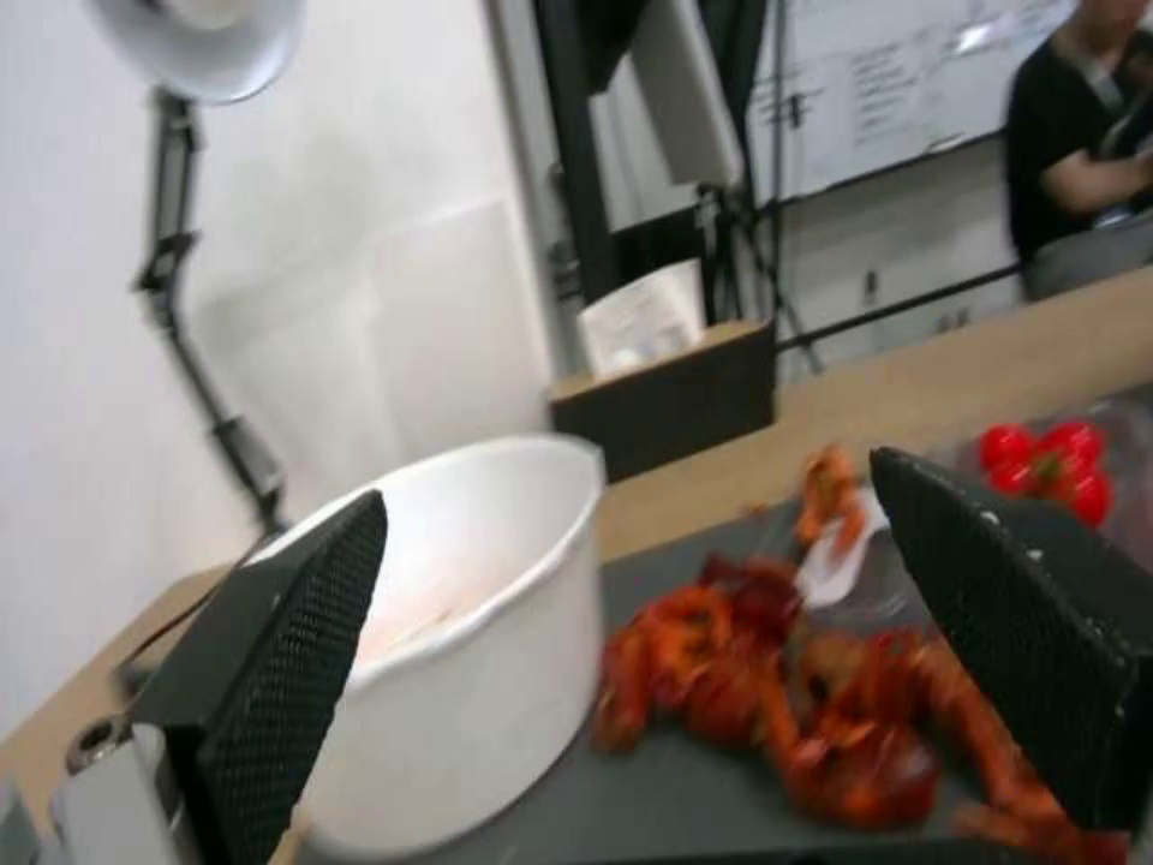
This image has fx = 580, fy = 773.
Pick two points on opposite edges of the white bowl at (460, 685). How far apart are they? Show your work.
Physical span ≈ 22.2 cm
Edge pixels: (425, 462), (482, 821)
Span in the image = √((482 - 425)² + (821 - 462)²) = 363 px
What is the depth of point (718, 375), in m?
0.584
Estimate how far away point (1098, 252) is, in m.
1.548
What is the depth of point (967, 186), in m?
2.410
